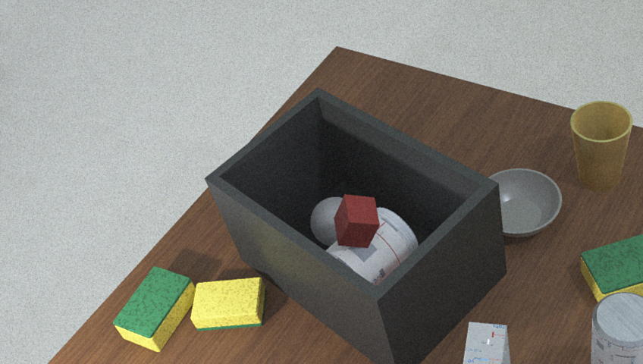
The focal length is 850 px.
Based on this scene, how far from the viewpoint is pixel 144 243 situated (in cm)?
218.5

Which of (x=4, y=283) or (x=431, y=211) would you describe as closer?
(x=431, y=211)

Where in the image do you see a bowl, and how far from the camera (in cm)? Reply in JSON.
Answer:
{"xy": [527, 201], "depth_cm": 113.4}

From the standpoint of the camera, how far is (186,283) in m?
1.118

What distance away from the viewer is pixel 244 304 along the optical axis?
1085 mm

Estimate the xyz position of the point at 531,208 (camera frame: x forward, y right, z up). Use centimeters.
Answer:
(112.4, 27.9, -3.5)

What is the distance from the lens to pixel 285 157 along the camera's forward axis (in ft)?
3.684

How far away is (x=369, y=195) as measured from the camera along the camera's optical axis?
46.95 inches

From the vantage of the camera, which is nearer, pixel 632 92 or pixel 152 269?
pixel 152 269

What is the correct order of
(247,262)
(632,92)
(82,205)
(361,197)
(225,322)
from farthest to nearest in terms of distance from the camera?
(82,205), (632,92), (247,262), (225,322), (361,197)

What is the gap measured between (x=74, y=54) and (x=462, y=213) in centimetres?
220.1

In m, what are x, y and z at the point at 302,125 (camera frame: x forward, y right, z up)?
(1.118, -0.026, 0.075)

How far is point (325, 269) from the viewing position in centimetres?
93.1

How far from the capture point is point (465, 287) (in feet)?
3.296

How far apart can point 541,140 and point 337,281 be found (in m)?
0.441

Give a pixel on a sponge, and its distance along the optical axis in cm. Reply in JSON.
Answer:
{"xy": [229, 304], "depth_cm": 109.0}

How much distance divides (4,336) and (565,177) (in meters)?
1.493

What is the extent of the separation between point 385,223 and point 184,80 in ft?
5.532

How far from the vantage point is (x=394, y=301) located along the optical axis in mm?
900
